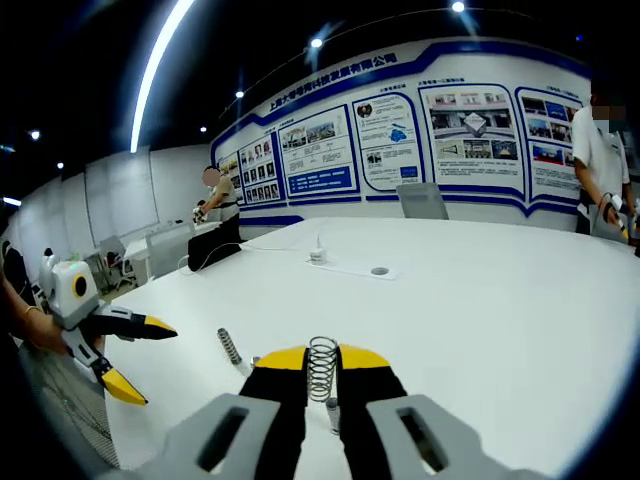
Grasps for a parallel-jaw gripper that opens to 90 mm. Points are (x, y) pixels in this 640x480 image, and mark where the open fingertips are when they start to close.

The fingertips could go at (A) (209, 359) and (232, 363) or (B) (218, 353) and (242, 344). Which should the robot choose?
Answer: B

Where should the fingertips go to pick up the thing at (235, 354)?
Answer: [[218, 352], [241, 342]]

